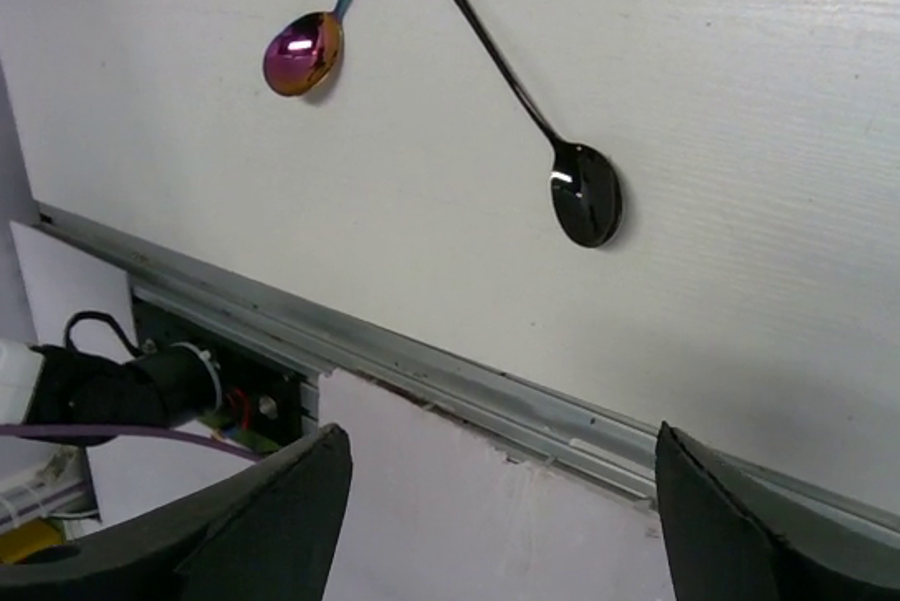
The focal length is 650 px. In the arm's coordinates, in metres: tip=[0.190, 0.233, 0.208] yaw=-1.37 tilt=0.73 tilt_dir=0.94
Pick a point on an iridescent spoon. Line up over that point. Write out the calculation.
Iridescent spoon: at (303, 53)
Going straight down, the gripper lands at: (733, 278)
Error right in the image: about -0.246 m
Error up in the image: about 0.103 m
Image right, in the arm's axes = (cos(yaw), sin(yaw)) = (cos(-1.37), sin(-1.37)) = (0.199, -0.980)
Image up, in the arm's axes = (-sin(yaw), cos(yaw)) = (0.980, 0.199)
Move = error right * image right + error up * image up = -0.246 * (0.199, -0.980) + 0.103 * (0.980, 0.199) = (0.052, 0.262) m
Goal = tip + move = (0.190, 0.233) + (0.052, 0.262) = (0.242, 0.495) m
Length of the move = sqrt(0.052^2 + 0.262^2) = 0.267 m
Lined up before moving (within 0.02 m)? 0.267 >= 0.02, so no
